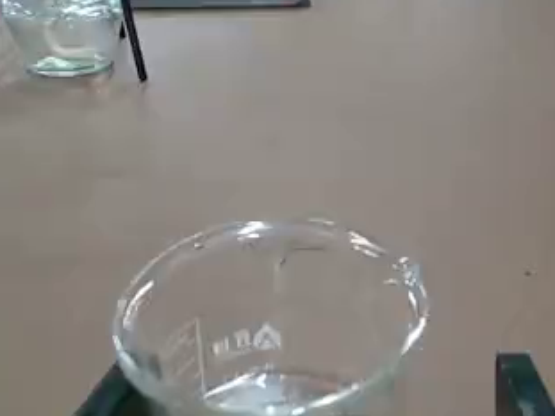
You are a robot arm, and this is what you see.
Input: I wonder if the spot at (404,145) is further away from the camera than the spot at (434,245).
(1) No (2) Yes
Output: 2
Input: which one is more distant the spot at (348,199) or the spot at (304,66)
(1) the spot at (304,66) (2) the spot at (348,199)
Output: 1
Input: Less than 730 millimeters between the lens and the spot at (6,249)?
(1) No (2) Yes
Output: 2
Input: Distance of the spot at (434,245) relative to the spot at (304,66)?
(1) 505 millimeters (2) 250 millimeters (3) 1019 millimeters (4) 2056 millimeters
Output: 2
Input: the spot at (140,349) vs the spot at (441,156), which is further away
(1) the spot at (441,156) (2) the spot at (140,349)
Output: 1
